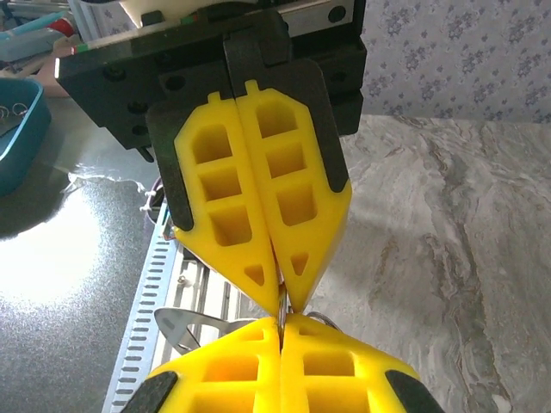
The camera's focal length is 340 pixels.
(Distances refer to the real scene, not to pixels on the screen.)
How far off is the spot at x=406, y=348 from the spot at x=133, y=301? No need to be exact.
Around 33 cm.
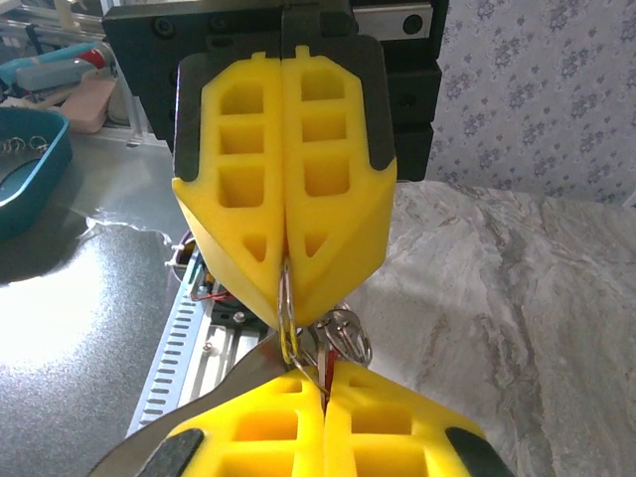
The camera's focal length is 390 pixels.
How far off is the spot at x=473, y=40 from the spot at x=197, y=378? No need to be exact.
Around 63 cm.
